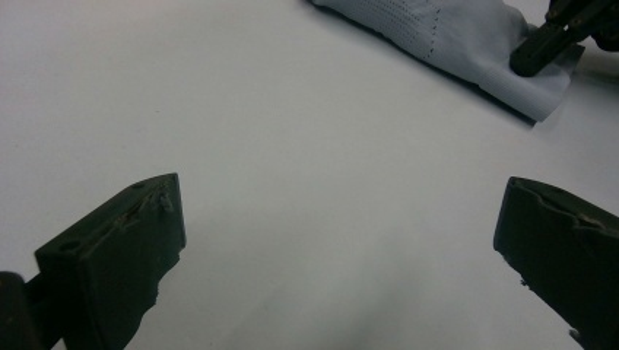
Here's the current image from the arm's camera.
Estimate the true distance between point 479,121 and point 73,82. Answer in cm. Digits only. 28.9
Would you say the cloth seen at 451,37 is behind point 498,258, depth-wise, from the camera's view? (Use "none" if it's out of view.) Yes.
